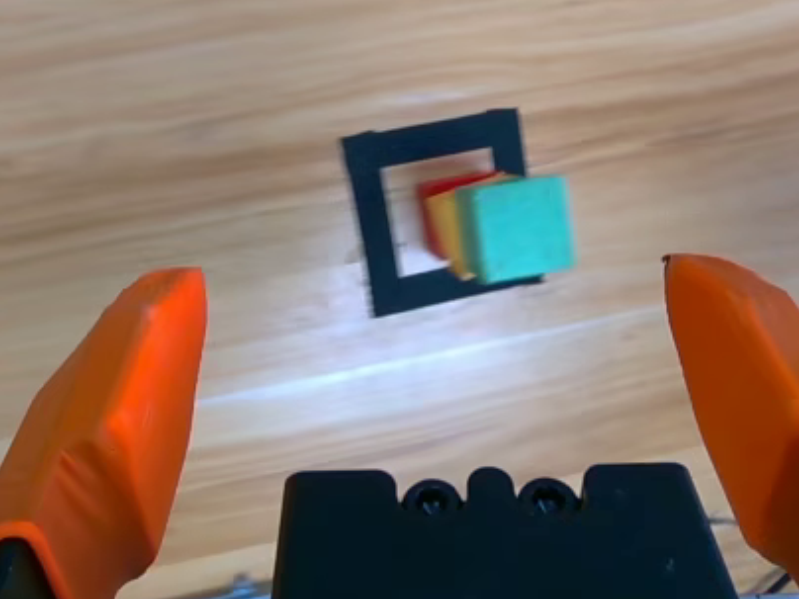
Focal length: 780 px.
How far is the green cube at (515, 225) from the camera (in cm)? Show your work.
Physical size ≈ 4.0 cm
Edge pixels: (508, 181), (524, 277)
Size in pixels = sqrt((524 - 508)^2 + (277 - 181)^2) = 97 px
Distance from the camera = focal length * physical size / size in pixels = 780 * 4.0 / 97 = 32.2 cm
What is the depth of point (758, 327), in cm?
10.8
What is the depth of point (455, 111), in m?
0.43
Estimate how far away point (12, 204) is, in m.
0.41
